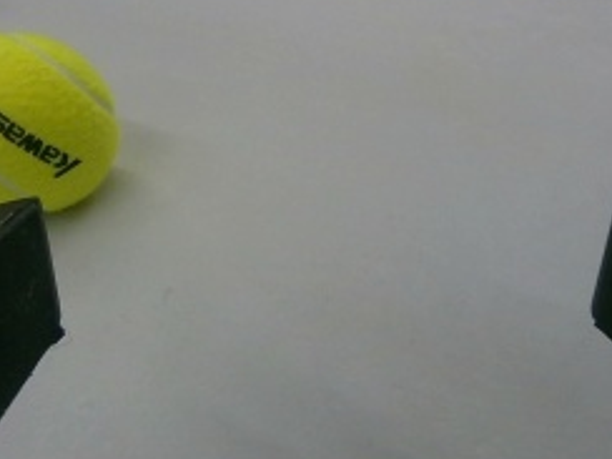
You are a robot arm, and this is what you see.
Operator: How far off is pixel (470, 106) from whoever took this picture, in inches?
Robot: 10.0 inches
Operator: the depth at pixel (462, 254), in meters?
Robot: 0.182 meters
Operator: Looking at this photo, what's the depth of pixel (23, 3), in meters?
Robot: 0.401 meters
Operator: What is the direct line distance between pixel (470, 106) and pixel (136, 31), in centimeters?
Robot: 22.0 centimeters
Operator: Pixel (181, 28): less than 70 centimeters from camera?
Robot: yes
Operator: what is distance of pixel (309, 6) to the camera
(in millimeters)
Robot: 364 millimeters
